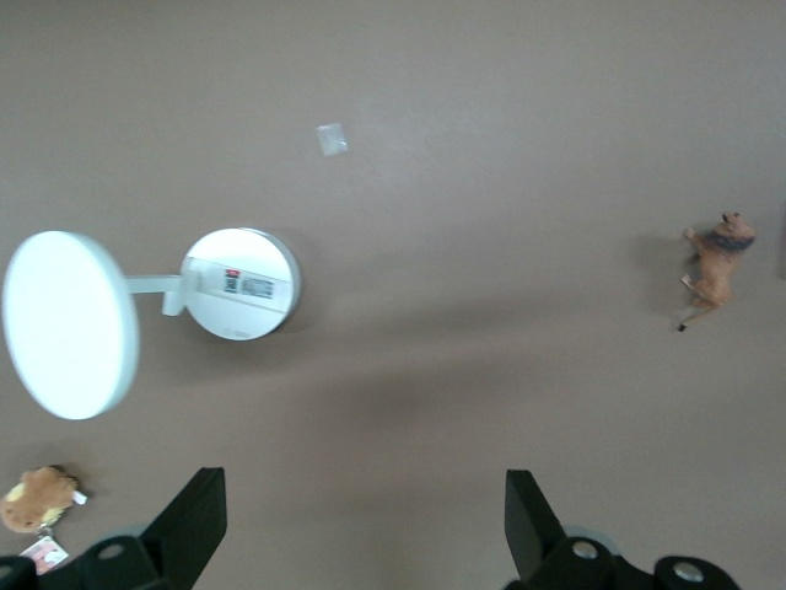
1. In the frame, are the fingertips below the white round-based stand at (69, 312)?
Yep
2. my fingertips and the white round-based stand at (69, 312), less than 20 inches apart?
Yep
